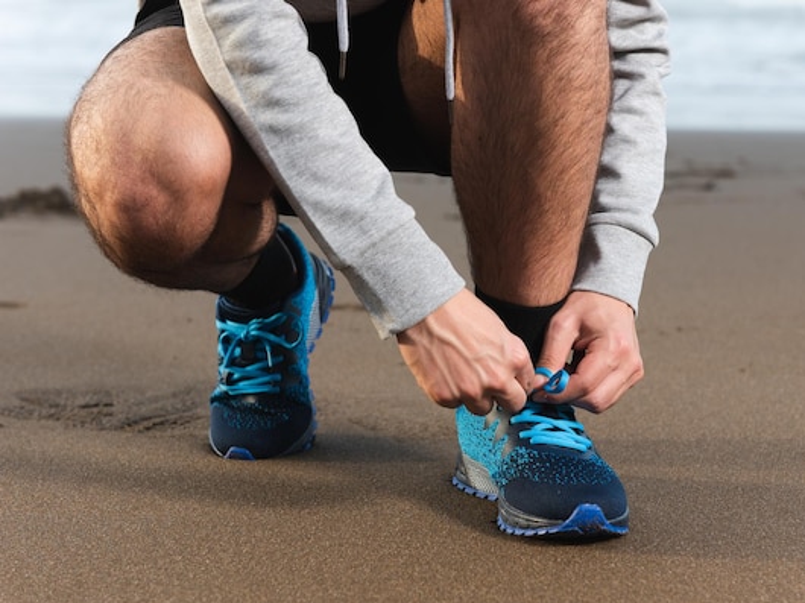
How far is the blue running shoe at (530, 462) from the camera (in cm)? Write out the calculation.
Edges: (452, 483), (621, 483)
Physical size across the view ≈ 13.1 cm
Size in the image = 621 − 452 = 169 px
Focal length ≈ 2370 px
Distance = focal length × physical size / size in the image = 2370 × 13.1 / 169 = 183.7 cm
